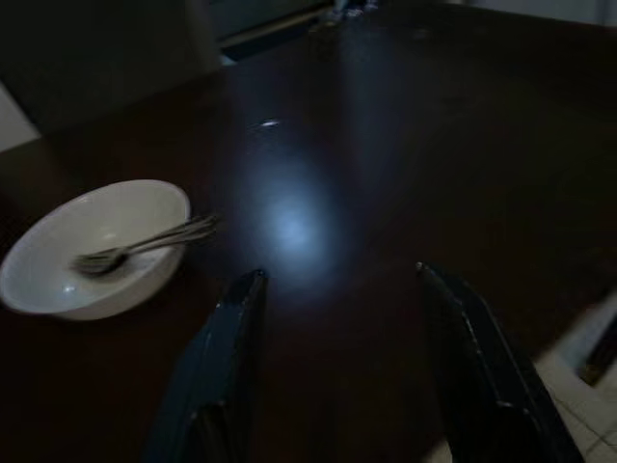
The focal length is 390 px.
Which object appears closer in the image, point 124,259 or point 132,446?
point 132,446

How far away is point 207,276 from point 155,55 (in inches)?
29.70

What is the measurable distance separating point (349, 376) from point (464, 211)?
0.173 meters

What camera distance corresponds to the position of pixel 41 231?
32.1 centimetres

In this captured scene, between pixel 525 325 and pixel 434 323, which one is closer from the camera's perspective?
pixel 434 323

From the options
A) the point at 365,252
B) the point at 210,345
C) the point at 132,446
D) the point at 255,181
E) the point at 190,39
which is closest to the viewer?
the point at 210,345

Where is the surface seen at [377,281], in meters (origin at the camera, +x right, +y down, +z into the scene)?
(0.050, 0.041, 0.286)

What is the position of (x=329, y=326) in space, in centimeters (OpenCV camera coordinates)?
(1.4, 6.8, 26.4)

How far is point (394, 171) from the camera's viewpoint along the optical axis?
1.275ft

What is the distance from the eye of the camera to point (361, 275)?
29.4cm

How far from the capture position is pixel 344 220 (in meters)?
0.346

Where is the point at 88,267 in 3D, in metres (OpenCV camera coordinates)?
(-0.182, 0.035, 0.320)

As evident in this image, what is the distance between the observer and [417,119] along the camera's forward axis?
460 mm

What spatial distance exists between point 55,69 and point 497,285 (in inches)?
38.03

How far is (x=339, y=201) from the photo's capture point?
1.210 ft

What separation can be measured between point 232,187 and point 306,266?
0.154m

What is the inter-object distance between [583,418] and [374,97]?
82.6 cm

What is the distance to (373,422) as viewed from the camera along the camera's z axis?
0.698 feet

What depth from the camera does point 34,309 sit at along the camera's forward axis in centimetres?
26.3

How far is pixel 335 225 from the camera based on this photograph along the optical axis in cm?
34.3

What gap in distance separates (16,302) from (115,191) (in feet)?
0.408

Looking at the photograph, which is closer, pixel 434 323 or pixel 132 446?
pixel 434 323

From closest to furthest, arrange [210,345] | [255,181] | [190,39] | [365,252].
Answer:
[210,345] < [365,252] < [255,181] < [190,39]
